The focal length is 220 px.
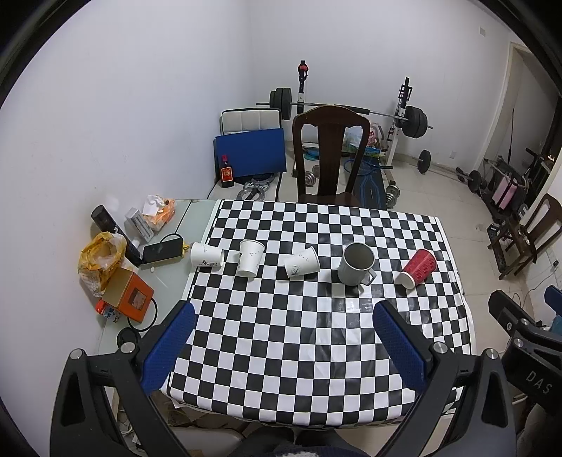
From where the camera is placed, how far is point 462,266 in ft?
4.350

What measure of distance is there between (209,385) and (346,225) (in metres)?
0.608

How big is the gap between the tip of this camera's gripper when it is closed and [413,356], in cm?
8.4

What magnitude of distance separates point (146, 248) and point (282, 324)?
0.498m

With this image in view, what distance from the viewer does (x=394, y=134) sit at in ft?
5.758

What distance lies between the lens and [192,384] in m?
0.393

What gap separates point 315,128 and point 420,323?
2203 mm

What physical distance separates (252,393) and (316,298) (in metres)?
0.287

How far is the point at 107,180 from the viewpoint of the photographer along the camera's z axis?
46.5 centimetres

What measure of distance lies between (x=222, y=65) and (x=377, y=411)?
173.3 cm

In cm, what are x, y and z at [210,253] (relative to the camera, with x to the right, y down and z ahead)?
(-19.5, 4.3, 56.1)

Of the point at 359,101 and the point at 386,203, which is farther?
the point at 359,101

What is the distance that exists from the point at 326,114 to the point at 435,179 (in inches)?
77.53

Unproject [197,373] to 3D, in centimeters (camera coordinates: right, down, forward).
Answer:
(-20.2, 32.2, 41.1)

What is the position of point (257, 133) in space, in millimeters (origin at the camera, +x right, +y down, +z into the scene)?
(-153, -626, 1185)

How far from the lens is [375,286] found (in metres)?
0.545

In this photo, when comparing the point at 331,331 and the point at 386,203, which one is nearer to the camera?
the point at 331,331

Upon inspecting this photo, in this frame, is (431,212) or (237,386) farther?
(431,212)

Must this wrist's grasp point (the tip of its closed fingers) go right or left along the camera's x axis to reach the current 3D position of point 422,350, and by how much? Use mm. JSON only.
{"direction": "right", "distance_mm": 57}

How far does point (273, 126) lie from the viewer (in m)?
1.206

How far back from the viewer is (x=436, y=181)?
6.647ft

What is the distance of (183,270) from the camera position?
0.591 m

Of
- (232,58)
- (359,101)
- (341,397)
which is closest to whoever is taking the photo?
(341,397)

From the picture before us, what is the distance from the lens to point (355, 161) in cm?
110.8

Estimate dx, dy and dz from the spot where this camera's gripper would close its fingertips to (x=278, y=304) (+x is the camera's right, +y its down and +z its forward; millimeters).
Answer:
(-11, 132, 397)

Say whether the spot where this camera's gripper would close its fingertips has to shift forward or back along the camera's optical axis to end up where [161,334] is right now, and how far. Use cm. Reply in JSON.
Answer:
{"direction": "back", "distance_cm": 5.2}

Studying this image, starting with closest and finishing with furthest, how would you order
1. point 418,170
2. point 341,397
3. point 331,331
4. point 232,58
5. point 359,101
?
point 341,397
point 331,331
point 232,58
point 359,101
point 418,170
